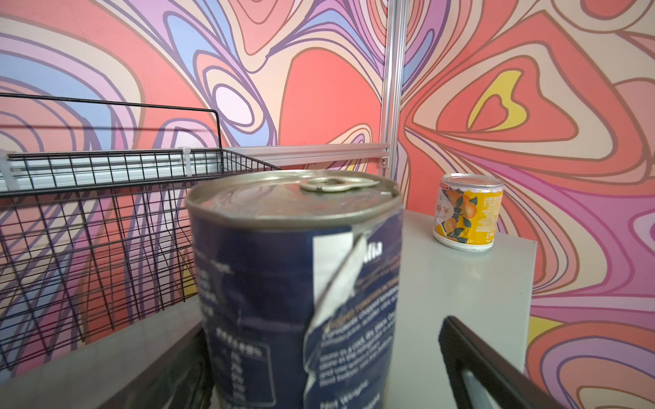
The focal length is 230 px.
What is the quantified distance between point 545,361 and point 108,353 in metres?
0.650

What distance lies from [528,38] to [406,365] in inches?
19.78

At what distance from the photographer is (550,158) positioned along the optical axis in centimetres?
38.1

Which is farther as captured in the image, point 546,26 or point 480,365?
point 546,26

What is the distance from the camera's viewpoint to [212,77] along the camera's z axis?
0.326 m

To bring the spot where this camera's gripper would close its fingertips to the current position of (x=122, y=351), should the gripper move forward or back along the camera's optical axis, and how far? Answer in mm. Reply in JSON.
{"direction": "forward", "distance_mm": 51}

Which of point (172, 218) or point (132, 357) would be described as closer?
point (132, 357)

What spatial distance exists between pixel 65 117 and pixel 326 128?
1.194ft

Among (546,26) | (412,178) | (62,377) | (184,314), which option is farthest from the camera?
(412,178)

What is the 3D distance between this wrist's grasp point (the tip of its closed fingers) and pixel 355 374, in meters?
0.026

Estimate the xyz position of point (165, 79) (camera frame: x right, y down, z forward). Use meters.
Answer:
(-0.209, -0.145, 0.292)

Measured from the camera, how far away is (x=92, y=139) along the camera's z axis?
257 mm

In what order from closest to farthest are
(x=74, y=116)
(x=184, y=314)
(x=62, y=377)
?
1. (x=62, y=377)
2. (x=184, y=314)
3. (x=74, y=116)

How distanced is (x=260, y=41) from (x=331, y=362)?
420mm

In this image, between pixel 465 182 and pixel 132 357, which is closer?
pixel 132 357

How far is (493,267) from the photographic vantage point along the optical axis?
0.779ft

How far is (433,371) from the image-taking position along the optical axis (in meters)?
0.134

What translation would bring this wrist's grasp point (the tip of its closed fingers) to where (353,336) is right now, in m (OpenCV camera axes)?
(0.007, -0.015, -0.029)

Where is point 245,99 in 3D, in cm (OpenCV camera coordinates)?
(-13.3, -14.9, 36.1)

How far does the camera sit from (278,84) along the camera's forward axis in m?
0.392

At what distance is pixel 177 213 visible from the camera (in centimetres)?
32.2

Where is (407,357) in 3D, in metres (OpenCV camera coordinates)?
(0.048, 0.091, 0.142)

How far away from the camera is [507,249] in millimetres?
276

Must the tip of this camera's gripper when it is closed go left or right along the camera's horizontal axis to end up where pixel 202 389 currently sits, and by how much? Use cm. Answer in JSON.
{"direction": "left", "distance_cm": 4.6}

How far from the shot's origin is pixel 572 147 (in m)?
0.359

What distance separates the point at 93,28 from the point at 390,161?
1.779 feet

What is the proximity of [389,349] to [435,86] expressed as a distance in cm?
54.4
